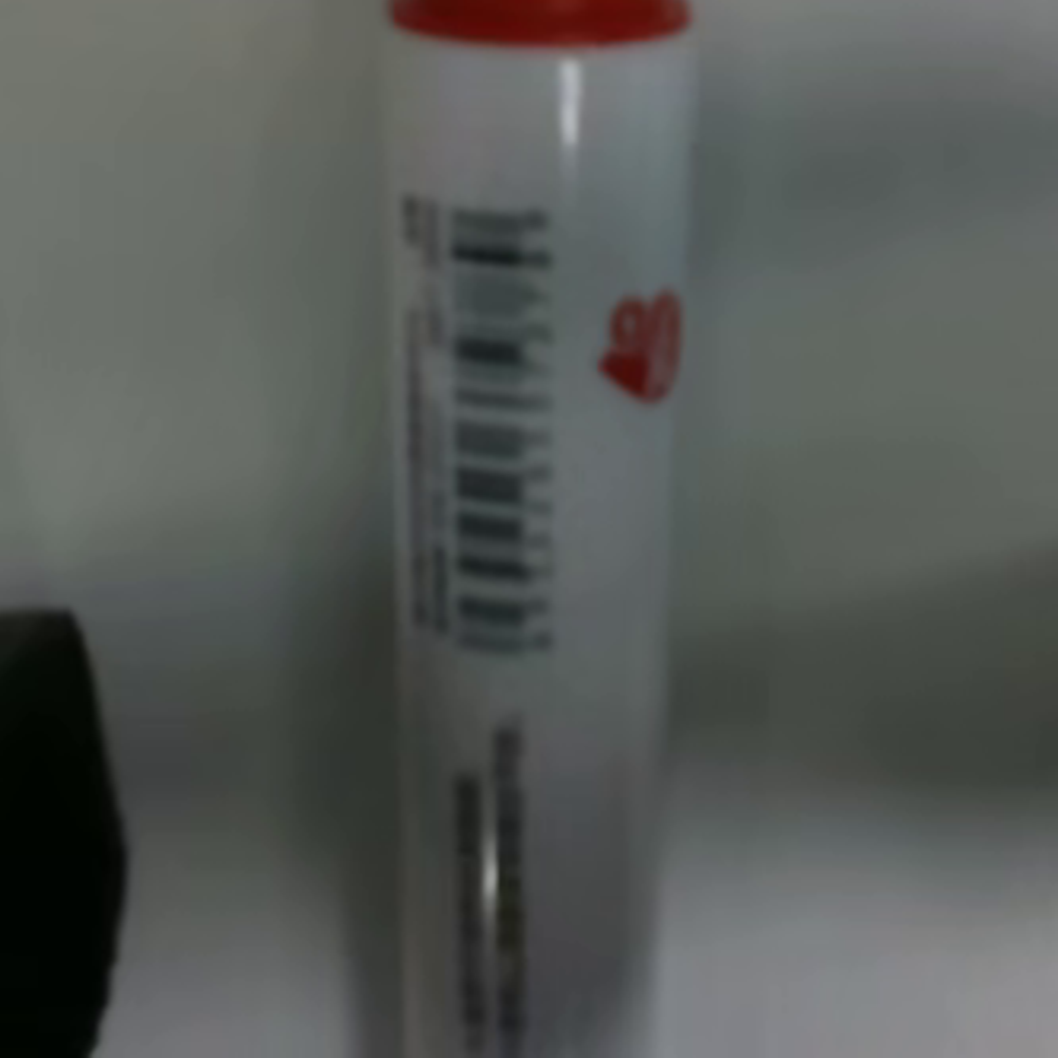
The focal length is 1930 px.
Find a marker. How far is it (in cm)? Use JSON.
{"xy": [544, 58], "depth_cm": 9.0}
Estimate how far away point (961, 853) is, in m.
0.123
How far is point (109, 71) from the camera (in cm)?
11.0
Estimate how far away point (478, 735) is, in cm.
10.3
